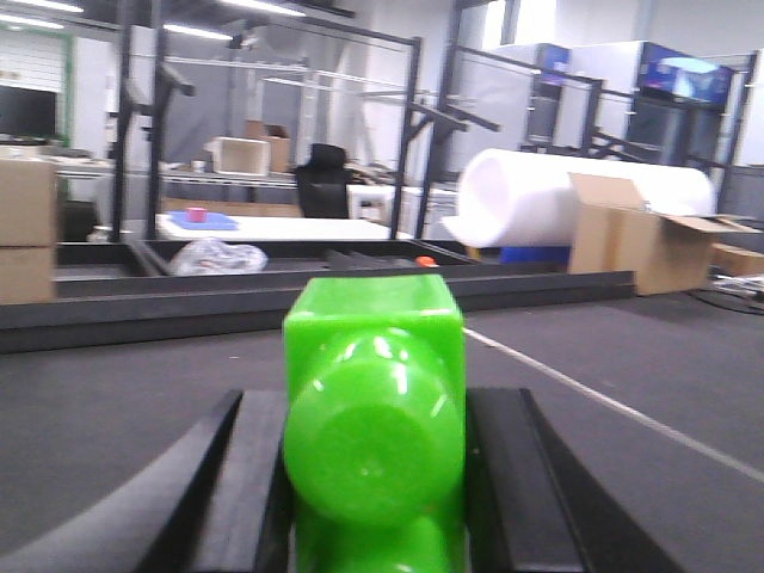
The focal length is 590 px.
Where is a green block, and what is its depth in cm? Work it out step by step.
Pixel: (373, 345)
Edge pixels: (284, 430), (465, 421)
Size in pixels = √((465 − 284)² + (430 − 421)²) = 181 px
True size ≈ 3.1 cm
Distance from the camera = focal length × true size / size in pixels = 590 × 3.1 / 181 = 10.1 cm
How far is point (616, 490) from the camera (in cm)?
69.8
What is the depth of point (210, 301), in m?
1.03
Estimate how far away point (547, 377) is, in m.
1.03
